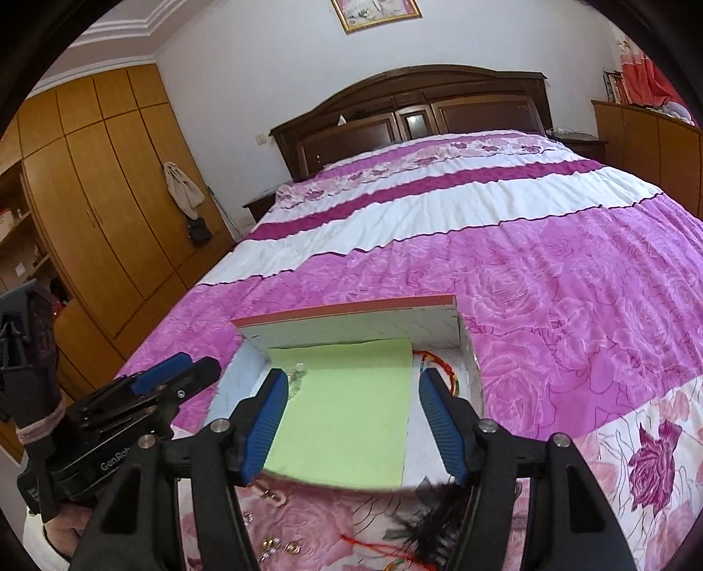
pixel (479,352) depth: 0.26 m
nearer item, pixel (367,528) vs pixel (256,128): pixel (367,528)
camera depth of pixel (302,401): 0.29 m
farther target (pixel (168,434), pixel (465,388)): pixel (465,388)
